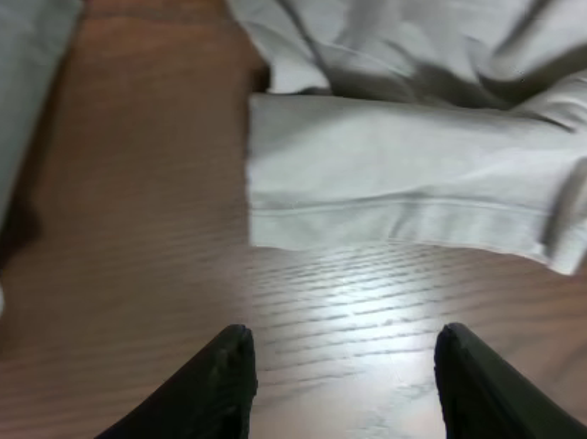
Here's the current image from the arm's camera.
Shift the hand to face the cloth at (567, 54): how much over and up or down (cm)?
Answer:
right: 9.9 centimeters / up: 3.5 centimeters
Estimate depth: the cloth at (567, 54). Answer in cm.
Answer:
20.4 centimeters
